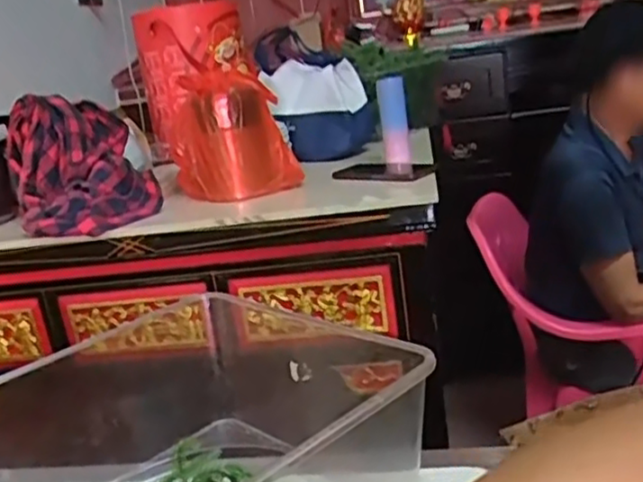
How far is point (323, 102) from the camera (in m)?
1.275
